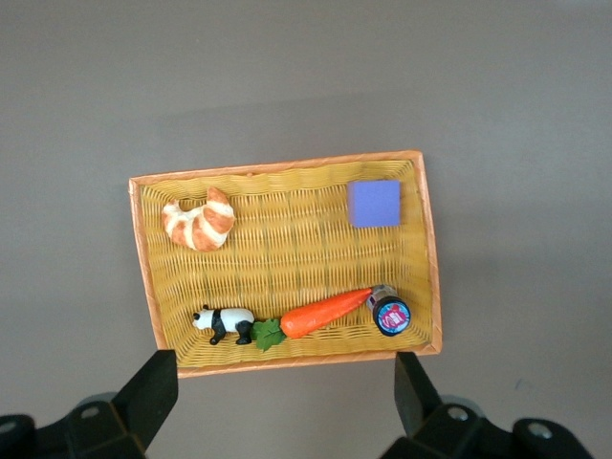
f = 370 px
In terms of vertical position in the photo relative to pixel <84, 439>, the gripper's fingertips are further up.
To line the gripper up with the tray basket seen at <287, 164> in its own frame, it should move 19 mm left and 124 mm up.
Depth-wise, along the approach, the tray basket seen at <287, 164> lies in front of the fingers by 339 mm.
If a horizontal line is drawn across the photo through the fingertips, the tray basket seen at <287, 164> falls above it.
